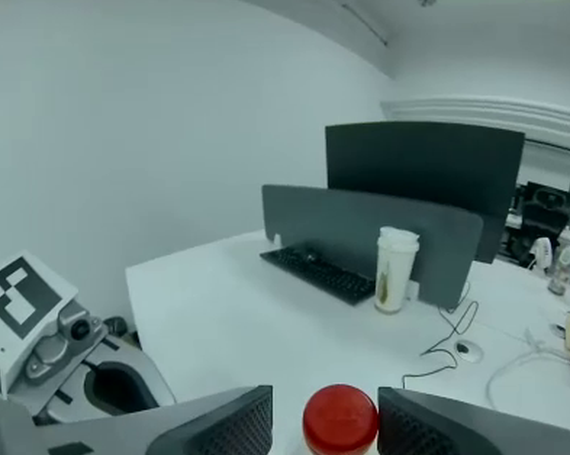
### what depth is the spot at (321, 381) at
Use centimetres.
30 centimetres

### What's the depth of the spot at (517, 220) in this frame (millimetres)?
1676 millimetres

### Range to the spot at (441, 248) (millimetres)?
418 millimetres

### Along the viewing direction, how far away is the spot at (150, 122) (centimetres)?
143 centimetres

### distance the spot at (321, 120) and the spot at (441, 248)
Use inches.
82 inches

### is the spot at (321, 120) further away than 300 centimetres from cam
No

